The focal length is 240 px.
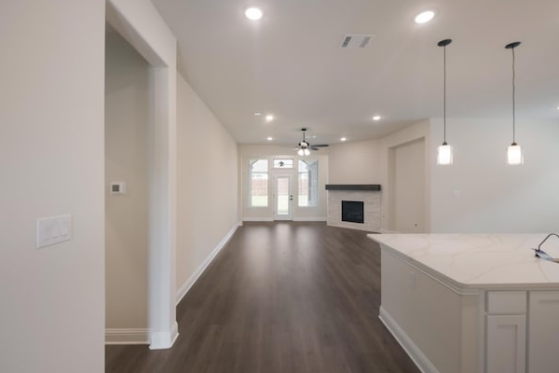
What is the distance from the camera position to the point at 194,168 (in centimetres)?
345

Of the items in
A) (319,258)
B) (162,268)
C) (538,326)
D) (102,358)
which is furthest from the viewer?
(319,258)

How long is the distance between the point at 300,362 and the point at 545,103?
599cm

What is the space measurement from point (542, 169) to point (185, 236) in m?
7.41

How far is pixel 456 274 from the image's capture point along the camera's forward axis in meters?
1.49

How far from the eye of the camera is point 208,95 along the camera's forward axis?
3743 mm

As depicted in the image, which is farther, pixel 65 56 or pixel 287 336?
pixel 287 336

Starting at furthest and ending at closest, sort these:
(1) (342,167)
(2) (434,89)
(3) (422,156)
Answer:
(1) (342,167)
(3) (422,156)
(2) (434,89)

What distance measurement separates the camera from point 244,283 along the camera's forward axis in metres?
3.46

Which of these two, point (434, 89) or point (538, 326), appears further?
point (434, 89)

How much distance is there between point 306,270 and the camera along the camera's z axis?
3976 mm

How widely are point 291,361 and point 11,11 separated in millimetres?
2569

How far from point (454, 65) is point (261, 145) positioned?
20.2ft

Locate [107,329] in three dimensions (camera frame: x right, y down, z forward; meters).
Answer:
(-1.60, 1.32, 2.13)

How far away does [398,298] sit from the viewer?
2.25 m

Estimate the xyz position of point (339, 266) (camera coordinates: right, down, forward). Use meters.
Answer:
(1.05, 1.41, 4.23)

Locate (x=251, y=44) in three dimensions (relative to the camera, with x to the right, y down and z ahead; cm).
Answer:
(-29, -143, 238)

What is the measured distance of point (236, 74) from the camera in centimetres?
302

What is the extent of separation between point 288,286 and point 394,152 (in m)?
5.48

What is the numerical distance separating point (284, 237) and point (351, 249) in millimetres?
1825

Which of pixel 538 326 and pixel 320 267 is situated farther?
pixel 320 267

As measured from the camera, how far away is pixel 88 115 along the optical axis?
1.11m

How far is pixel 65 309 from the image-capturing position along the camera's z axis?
1.00 m
